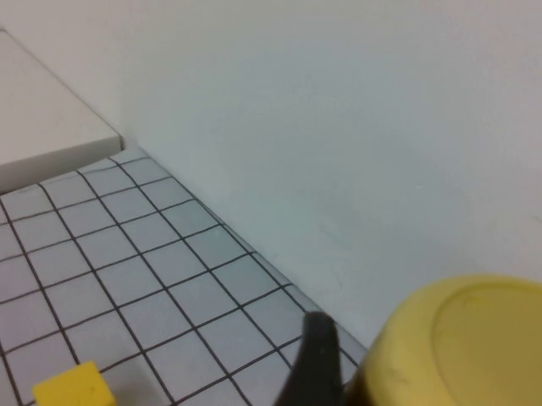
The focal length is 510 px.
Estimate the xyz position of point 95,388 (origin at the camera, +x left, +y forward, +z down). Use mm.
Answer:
(100, 307, 107)

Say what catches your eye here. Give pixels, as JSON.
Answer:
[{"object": "cup", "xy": [457, 342]}]

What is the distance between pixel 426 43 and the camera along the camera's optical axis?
9.66 inches

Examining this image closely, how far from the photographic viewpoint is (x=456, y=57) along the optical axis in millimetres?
235

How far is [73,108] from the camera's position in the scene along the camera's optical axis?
663mm

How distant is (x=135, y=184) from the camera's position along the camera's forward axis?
1.707 feet

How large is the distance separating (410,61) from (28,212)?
1.222 ft

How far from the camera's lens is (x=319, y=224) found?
0.358 meters

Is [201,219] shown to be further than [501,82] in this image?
Yes

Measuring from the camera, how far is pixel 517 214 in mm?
236

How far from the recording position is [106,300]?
394 millimetres

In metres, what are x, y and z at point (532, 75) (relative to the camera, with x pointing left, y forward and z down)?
(-0.110, 0.211, -0.055)

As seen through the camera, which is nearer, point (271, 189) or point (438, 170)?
point (438, 170)

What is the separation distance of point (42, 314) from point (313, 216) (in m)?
0.212

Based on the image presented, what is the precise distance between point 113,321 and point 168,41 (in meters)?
0.236

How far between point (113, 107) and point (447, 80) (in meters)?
0.439

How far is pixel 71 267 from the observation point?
1.384 feet

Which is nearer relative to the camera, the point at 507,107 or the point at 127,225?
the point at 507,107
